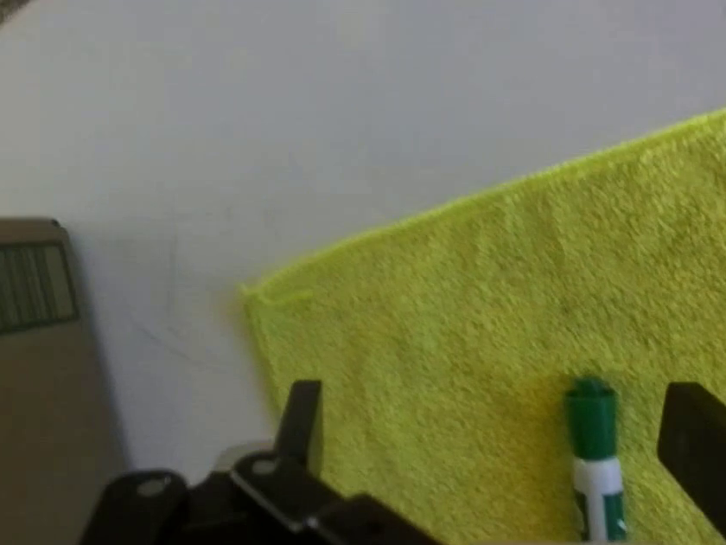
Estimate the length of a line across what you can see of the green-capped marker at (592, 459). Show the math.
Real span ~ 1.5 cm
Edges: (574, 461), (616, 457)
Span in the image = sqrt((616 - 574)**2 + (461 - 457)**2) = 42 px
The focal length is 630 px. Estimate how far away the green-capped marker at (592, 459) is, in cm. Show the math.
Distance from the camera = focal length * real span / span in the image = 630 * 1.5 / 42 = 22.5 cm
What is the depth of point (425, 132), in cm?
25.0
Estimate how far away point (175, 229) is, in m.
0.292
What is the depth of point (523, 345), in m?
0.246
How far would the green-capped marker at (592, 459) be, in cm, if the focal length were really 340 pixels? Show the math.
Distance from the camera = focal length * real span / span in the image = 340 * 1.5 / 42 = 12.1 cm
